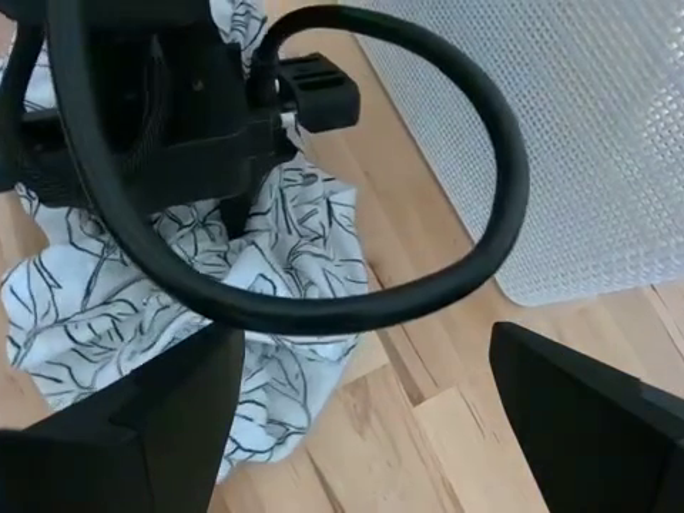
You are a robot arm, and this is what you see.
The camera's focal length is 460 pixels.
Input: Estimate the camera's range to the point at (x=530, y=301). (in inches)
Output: Somewhere near 12.2 in.
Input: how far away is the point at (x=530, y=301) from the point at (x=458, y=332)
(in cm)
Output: It's about 5.3 cm.
